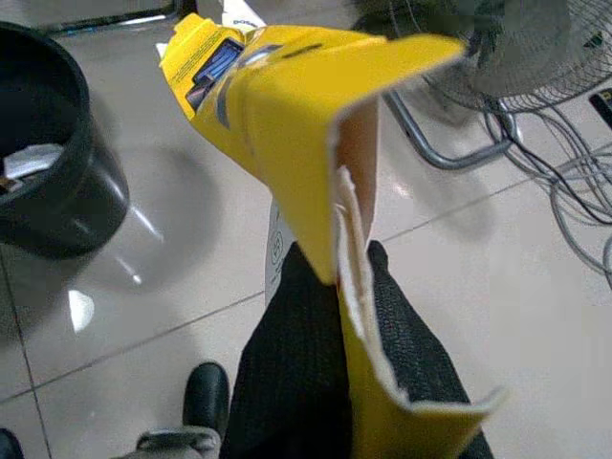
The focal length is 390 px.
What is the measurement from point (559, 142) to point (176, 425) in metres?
1.011

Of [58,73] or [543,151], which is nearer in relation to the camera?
[58,73]

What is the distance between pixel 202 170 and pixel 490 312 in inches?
25.14

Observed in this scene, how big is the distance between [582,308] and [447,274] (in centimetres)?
30.9

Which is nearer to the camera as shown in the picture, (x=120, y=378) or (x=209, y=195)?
(x=120, y=378)

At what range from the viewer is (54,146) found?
662 millimetres

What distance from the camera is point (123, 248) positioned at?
26.80 inches

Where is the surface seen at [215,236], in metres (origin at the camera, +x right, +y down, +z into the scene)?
(-0.166, 0.021, 0.712)

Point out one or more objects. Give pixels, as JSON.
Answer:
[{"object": "flattened yellow carton", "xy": [288, 106]}]

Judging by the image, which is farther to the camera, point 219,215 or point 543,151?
point 543,151

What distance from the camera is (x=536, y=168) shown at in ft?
2.924

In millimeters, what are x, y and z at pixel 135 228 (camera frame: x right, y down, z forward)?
(-307, 5, 695)

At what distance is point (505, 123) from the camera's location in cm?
90.0

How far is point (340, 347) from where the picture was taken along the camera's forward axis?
0.209 ft

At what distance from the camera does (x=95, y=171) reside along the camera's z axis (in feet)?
1.723

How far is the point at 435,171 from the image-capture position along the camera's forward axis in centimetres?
84.9

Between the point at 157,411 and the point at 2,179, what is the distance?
42.2 cm

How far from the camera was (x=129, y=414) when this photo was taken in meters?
0.590
